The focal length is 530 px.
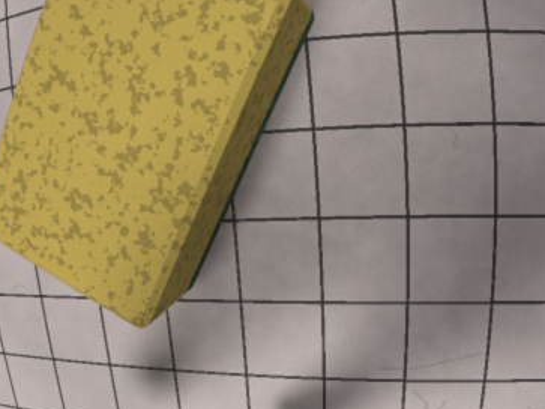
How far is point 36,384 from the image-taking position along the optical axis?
0.620ft

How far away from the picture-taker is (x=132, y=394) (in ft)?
0.588

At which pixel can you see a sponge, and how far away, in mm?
[138, 113], 122 mm

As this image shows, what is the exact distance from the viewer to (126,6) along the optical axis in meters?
0.119

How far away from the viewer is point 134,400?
180mm
